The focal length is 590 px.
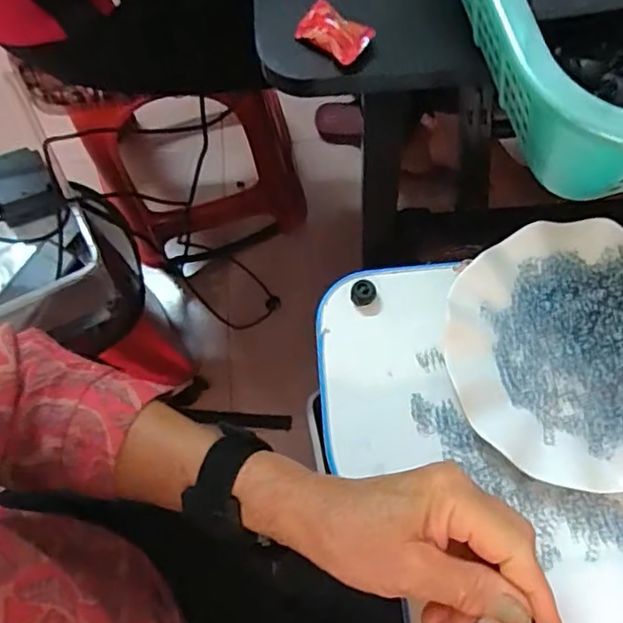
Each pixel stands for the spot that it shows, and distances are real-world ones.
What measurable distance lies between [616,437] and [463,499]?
15.9cm

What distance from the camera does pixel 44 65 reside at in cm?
76.9

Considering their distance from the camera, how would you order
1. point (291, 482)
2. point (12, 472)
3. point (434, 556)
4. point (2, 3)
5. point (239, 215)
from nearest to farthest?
1. point (434, 556)
2. point (291, 482)
3. point (12, 472)
4. point (2, 3)
5. point (239, 215)

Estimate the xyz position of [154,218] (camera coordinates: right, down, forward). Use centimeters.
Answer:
(-26.9, -15.5, 108.6)

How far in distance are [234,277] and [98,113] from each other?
376mm

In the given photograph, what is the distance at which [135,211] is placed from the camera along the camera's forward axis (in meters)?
1.078

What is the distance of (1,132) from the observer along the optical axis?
2.714 feet

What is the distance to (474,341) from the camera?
15.51 inches

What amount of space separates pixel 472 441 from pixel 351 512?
0.138m

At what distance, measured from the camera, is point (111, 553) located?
42.7 cm

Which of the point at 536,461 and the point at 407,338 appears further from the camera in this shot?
the point at 407,338

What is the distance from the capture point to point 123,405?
0.338 meters

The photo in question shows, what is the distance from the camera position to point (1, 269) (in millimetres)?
854

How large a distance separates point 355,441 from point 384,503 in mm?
122

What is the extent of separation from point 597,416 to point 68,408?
1.064ft

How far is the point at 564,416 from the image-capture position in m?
0.376

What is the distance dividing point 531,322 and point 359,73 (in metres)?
0.194

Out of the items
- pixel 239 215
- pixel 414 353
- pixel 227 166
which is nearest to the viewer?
pixel 414 353

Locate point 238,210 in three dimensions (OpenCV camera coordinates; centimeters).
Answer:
(-12.5, -17.3, 109.6)

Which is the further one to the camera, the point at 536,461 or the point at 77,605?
the point at 536,461

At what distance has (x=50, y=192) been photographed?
0.823 meters

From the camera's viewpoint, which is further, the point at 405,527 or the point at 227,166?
the point at 227,166

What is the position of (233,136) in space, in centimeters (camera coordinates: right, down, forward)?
(-15.8, -35.8, 131.7)
